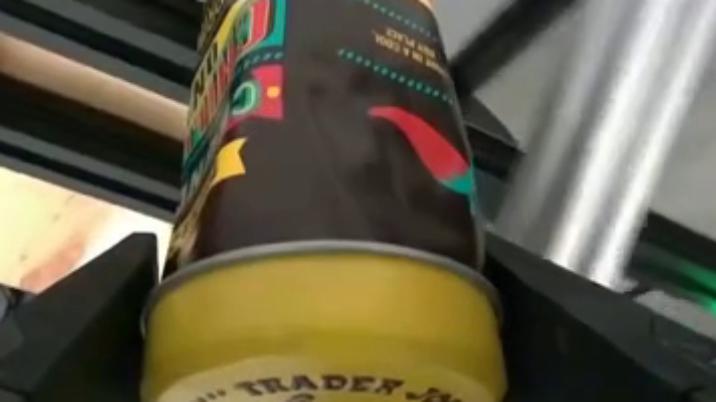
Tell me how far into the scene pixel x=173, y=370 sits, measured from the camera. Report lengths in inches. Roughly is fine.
3

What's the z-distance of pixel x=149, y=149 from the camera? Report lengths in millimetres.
210

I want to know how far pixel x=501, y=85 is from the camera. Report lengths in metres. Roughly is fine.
0.21

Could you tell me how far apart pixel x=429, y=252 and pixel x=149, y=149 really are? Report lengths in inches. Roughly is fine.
6

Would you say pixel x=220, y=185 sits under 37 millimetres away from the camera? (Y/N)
N

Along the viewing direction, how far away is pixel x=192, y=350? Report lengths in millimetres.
77

